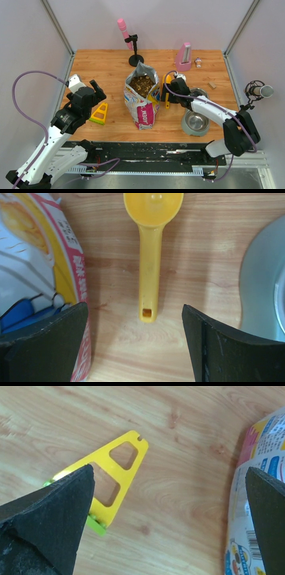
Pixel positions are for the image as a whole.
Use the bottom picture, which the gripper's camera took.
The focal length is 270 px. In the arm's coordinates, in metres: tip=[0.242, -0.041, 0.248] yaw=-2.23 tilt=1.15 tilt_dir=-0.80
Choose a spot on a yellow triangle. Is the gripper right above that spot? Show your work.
Yellow triangle: pixel (115, 473)
Where the gripper would land: (118, 492)
Error right in the picture: about -0.005 m
Error up in the picture: about 0.024 m
Picture right, in the arm's axes = (cos(yaw), sin(yaw)) = (cos(-2.23), sin(-2.23)) = (-0.612, -0.790)
Picture up, in the arm's axes = (-sin(yaw), cos(yaw)) = (0.790, -0.612)
Move = error right * picture right + error up * picture up = -0.005 * (-0.612, -0.790) + 0.024 * (0.790, -0.612) = (0.022, -0.011) m
Goal = tip + move = (0.242, -0.041) + (0.022, -0.011) = (0.264, -0.052) m
Length of the move = sqrt(0.022^2 + (-0.011)^2) = 0.025 m
Lined up (within 0.02 m)? 0.025 >= 0.02, so no
